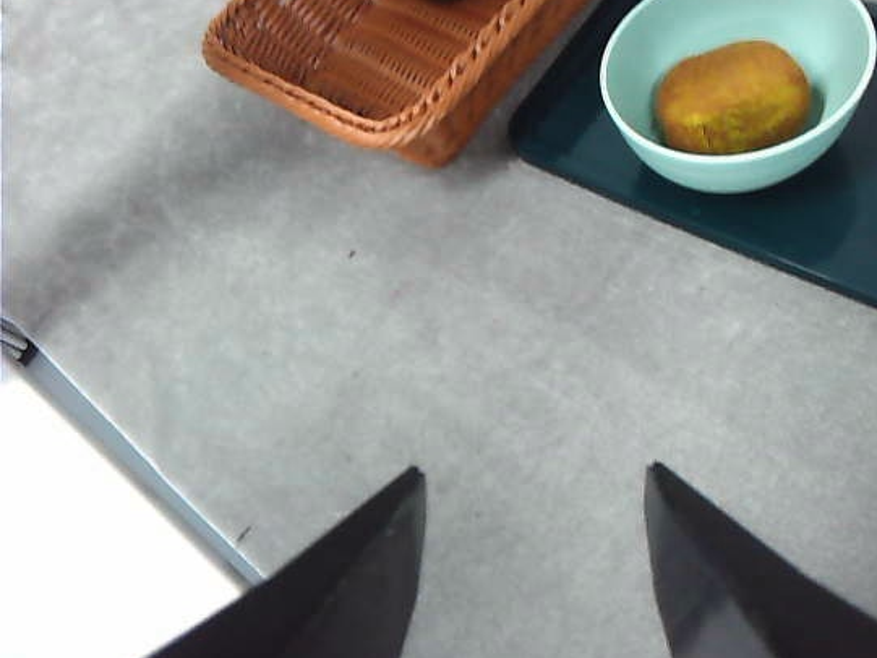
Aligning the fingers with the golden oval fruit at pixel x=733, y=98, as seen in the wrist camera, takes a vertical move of 4 cm up.
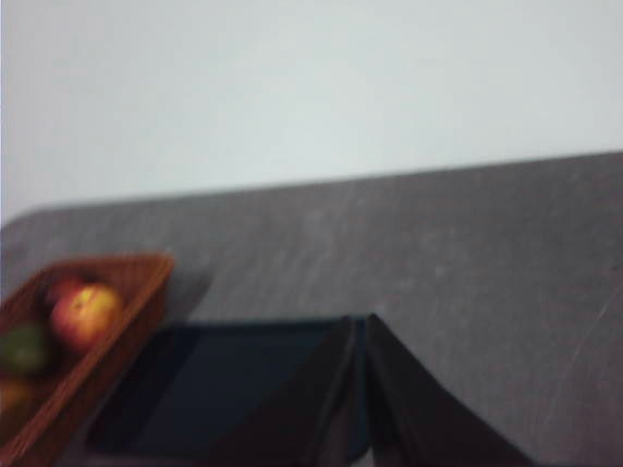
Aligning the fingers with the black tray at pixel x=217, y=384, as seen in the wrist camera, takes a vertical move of 26 cm down.
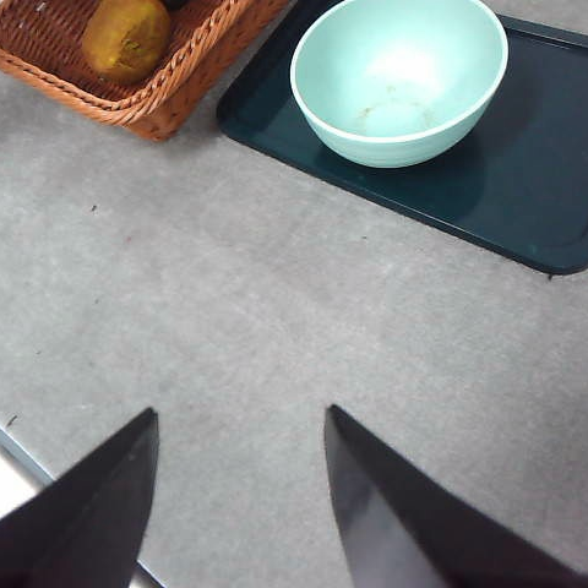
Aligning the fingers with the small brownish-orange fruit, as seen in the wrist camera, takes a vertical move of 10 cm up.
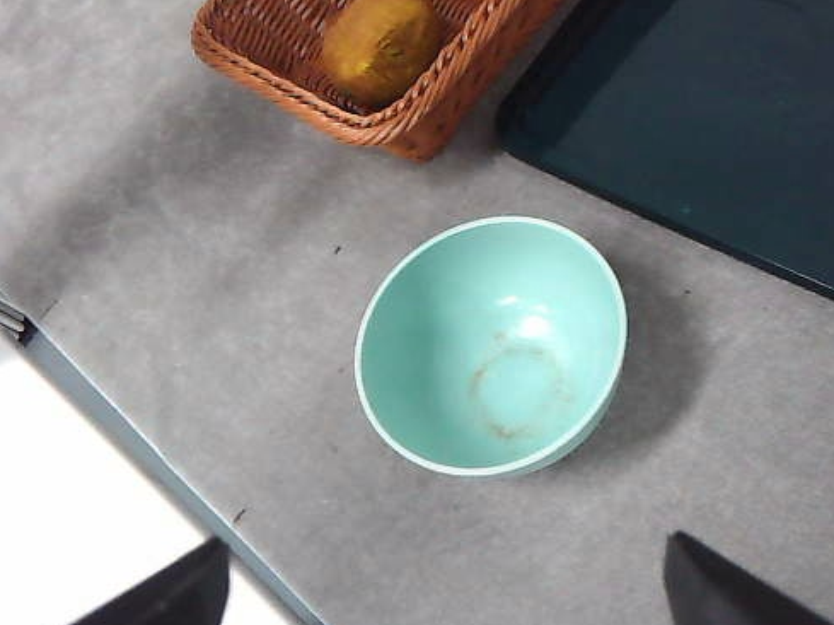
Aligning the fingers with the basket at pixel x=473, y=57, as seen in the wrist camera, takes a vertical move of 8 cm up.
